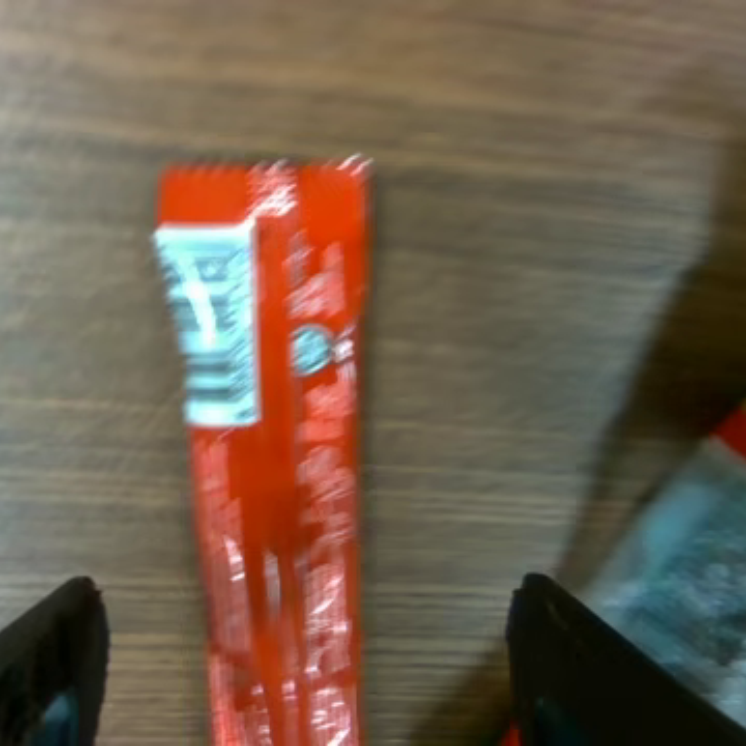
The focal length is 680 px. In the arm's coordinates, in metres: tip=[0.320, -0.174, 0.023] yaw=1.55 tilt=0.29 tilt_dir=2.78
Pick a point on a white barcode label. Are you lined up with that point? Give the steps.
White barcode label: pixel (208, 251)
Going straight down, the gripper lands at: (292, 535)
Offset right in the picture ≈ -0.014 m
Offset up in the picture ≈ 0.051 m
Picture right, in the arm's axes = (cos(yaw), sin(yaw)) = (cos(1.55), sin(1.55)) = (0.021, 1.000)
Picture up, in the arm's axes = (-sin(yaw), cos(yaw)) = (-1.000, 0.021)
Move = offset right × picture right + offset up × picture up = -0.014 × (0.021, 1.000) + 0.051 × (-1.000, 0.021) = (-0.051, -0.013) m
Goal = tip + move = (0.320, -0.174) + (-0.051, -0.013) = (0.269, -0.187) m
Distance to move = √((-0.051)² + (-0.013)²) = 0.053 m
Lined up (within 0.02 m)? 0.053 ≥ 0.02, so no
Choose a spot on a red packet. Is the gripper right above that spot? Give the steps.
Red packet: pixel (262, 226)
Going straight down, the gripper lands at: (292, 535)
Offset right in the picture ≈ -0.005 m
Offset up in the picture ≈ 0.054 m
Picture right, in the arm's axes = (cos(yaw), sin(yaw)) = (cos(1.55), sin(1.55)) = (0.021, 1.000)
Picture up, in the arm's axes = (-sin(yaw), cos(yaw)) = (-1.000, 0.021)
Move = offset right × picture right + offset up × picture up = -0.005 × (0.021, 1.000) + 0.054 × (-1.000, 0.021) = (-0.054, -0.004) m
Goal = tip + move = (0.320, -0.174) + (-0.054, -0.004) = (0.266, -0.178) m
Distance to move = √((-0.054)² + (-0.004)²) = 0.054 m
Lined up (within 0.02 m)? 0.054 ≥ 0.02, so no
